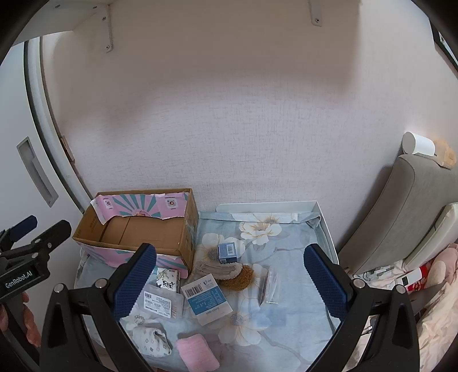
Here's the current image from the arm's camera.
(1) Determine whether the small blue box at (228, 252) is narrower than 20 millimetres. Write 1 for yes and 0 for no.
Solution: 0
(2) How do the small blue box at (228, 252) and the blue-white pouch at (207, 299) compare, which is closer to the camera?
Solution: the blue-white pouch
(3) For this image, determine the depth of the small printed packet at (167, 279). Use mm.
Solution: 317 millimetres
